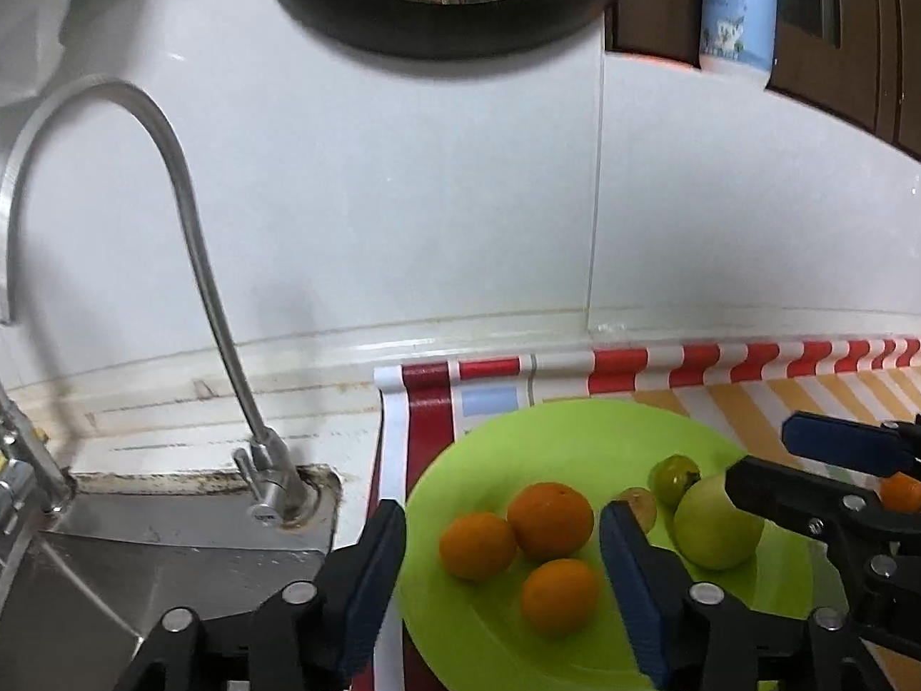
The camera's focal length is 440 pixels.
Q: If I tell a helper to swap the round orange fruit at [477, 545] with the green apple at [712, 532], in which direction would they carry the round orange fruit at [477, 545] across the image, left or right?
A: Right
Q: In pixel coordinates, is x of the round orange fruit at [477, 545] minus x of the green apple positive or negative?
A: Negative
